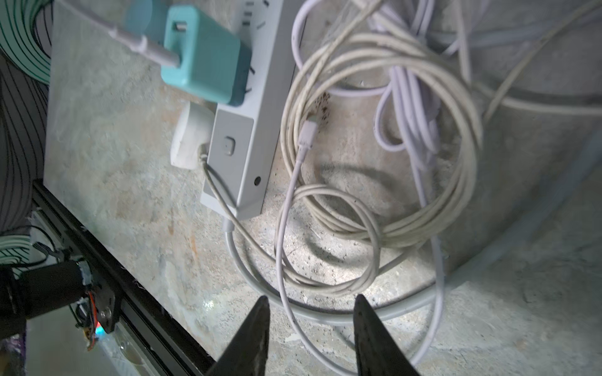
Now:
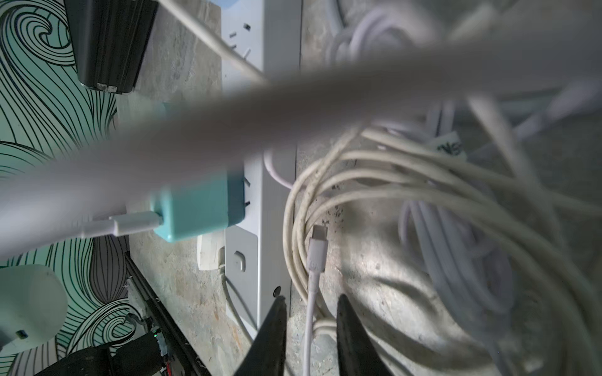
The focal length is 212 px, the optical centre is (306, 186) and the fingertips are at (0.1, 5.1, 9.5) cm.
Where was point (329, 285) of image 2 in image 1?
[306, 177]
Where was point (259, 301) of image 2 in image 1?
[242, 185]
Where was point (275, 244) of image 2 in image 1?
[266, 134]
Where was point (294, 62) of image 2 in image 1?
out of view
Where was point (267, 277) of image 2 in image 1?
[252, 163]
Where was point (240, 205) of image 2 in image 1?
[241, 90]
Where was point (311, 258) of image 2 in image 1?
[302, 136]
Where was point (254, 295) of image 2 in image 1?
[238, 179]
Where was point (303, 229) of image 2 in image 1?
[302, 107]
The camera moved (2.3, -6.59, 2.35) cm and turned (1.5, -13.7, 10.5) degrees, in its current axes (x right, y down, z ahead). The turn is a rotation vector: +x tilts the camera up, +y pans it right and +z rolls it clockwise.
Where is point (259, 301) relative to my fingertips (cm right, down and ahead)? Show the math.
In image 1: (242, 185)
Lens distortion: small
Without the rotation = (242, 185) rotated by (-1.5, 13.7, -10.5) degrees = (296, 197)
Disparity in y = 197 - 301 = -104 px
Pixels from centre = 197 - 186 = 11 px
Depth = (focal length * move down - pixels from centre * move ahead) / disparity = (212 * (-6.59) - 11 * 2.35) / (-104) = (-1397.08 - 25.85) / (-104) = -1422.93 / (-104) = 13.7 cm
Right of the camera: about -3.1 cm
Down from the camera: about 6.9 cm
From the fingertips = (right, down, depth) - fingertips = (-3.1, 6.9, 13.7) - (0.1, 5.1, 9.5) = (-3.2, 1.8, 4.2) cm
If I closed now, would that point be between the fingertips? no
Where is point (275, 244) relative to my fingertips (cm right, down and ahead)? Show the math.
In image 1: (266, 134)
Lens distortion: small, but non-square pixels can throw off triangulation
Estimated depth: about 14.4 cm
Right of the camera: about -2.1 cm
Down from the camera: about 3.7 cm
From the fingertips = (right, down, depth) - fingertips = (-2.1, 3.7, 14.4) - (0.1, 5.1, 9.5) = (-2.2, -1.4, 4.9) cm
If I closed now, would that point be between the fingertips? no
